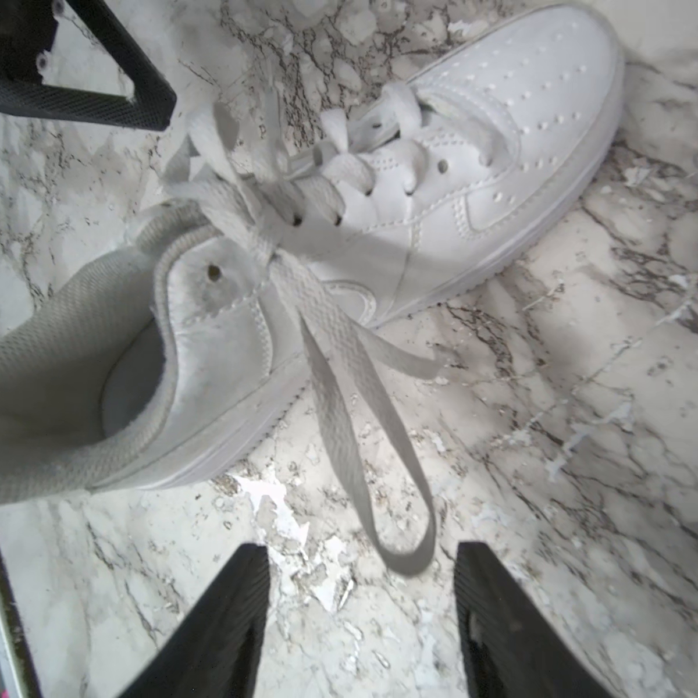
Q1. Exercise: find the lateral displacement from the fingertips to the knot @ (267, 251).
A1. left 23 millimeters

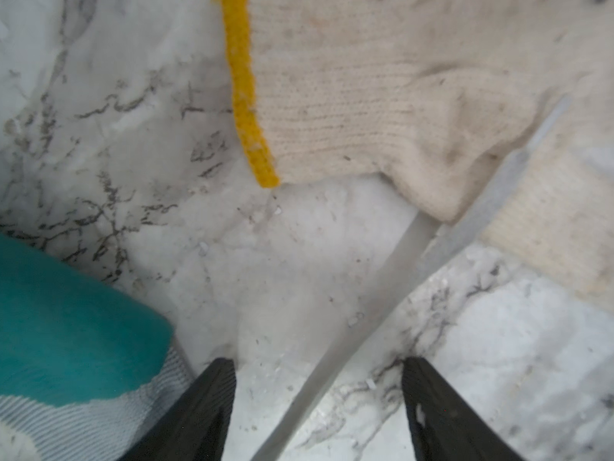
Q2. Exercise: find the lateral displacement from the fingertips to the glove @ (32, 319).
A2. left 82 millimeters

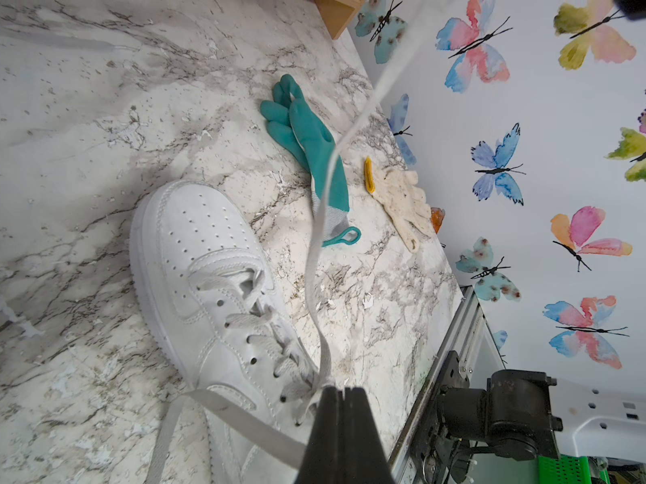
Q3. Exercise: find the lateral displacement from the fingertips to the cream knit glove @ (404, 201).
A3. right 120 millimeters

